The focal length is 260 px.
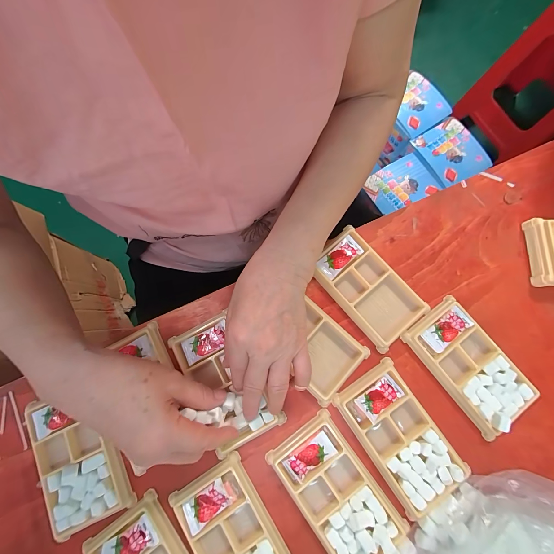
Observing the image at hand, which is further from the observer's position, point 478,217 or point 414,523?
point 478,217

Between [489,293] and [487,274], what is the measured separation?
0.080ft

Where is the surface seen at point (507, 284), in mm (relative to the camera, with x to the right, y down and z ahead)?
(279, 10, 313)

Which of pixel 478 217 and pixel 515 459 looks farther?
pixel 478 217

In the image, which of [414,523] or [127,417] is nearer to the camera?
[127,417]

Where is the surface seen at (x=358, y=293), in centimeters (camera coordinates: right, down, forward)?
(9.8, 2.0, 31.0)

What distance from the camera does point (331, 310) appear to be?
1.006 ft

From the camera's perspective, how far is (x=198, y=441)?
217 mm

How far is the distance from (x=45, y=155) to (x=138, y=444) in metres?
0.22

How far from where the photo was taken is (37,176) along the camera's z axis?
19.6 centimetres

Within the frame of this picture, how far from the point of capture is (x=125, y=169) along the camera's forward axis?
0.22 meters

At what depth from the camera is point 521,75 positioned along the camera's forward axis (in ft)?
3.57

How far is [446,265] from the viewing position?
321 mm

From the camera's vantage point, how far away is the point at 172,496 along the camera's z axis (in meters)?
0.27

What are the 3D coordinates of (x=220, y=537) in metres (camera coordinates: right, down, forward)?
(-0.057, 0.264, 0.262)

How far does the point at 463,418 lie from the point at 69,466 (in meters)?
0.42

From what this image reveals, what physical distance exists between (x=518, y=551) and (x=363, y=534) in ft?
0.45

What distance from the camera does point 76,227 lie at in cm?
93.7

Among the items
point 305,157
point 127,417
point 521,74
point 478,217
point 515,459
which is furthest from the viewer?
point 521,74

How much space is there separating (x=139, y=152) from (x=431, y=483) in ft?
1.35

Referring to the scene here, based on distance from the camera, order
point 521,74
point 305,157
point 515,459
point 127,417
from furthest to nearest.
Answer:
point 521,74 → point 515,459 → point 305,157 → point 127,417

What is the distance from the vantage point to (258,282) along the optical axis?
239mm
